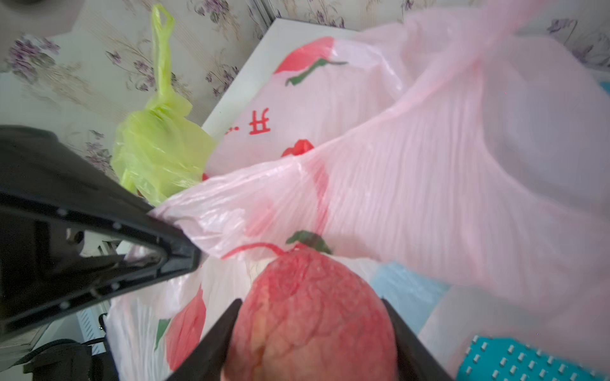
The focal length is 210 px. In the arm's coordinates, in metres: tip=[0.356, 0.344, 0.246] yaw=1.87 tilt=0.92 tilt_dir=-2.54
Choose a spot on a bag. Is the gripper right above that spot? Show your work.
Bag: at (164, 148)
Going straight down, the gripper lands at: (308, 311)
Error right in the picture: about -0.254 m
Error up in the picture: about 0.180 m
Picture right, in the arm's axes = (cos(yaw), sin(yaw)) = (cos(1.87), sin(1.87)) = (-0.295, 0.956)
Picture up, in the arm's axes = (-sin(yaw), cos(yaw)) = (-0.956, -0.295)
Move = error right * picture right + error up * picture up = -0.254 * (-0.295, 0.956) + 0.180 * (-0.956, -0.295) = (-0.097, -0.296) m
Target = tip + move = (0.356, 0.344) + (-0.097, -0.296) = (0.259, 0.048) m
Length of the move = sqrt((-0.097)^2 + (-0.296)^2) = 0.311 m
Lined up (within 0.02 m)? 0.311 >= 0.02, so no
